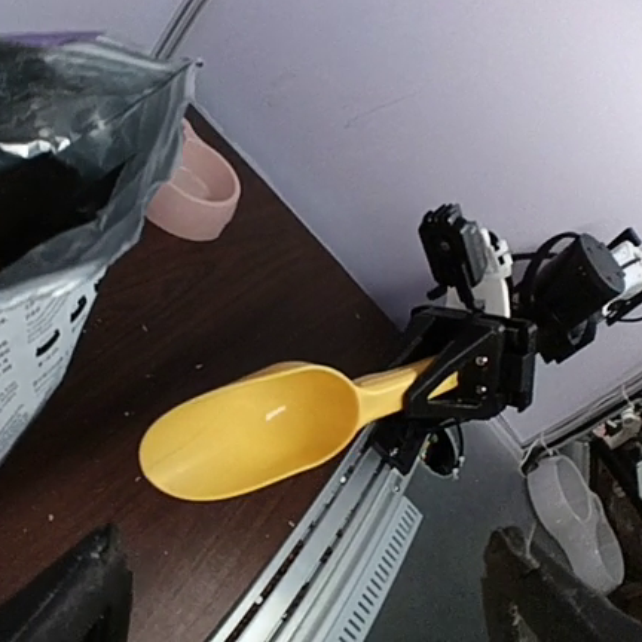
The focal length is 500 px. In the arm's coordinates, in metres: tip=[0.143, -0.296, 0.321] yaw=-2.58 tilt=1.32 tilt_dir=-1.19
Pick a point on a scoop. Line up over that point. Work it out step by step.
Scoop: at (268, 427)
Going straight down, the gripper lands: below the picture
Offset right in the picture ≈ 0.050 m
Offset up in the picture ≈ 0.109 m
Picture right, in the arm's axes = (cos(yaw), sin(yaw)) = (cos(-2.58), sin(-2.58)) = (-0.846, -0.533)
Picture up, in the arm's axes = (-sin(yaw), cos(yaw)) = (0.533, -0.846)
Move = offset right × picture right + offset up × picture up = 0.050 × (-0.846, -0.533) + 0.109 × (0.533, -0.846) = (0.016, -0.119) m
Goal = tip + move = (0.143, -0.296) + (0.016, -0.119) = (0.159, -0.415) m
Distance to move = √(0.016² + (-0.119)²) = 0.120 m
Already lined up (within 0.02 m)? 0.120 ≥ 0.02, so no
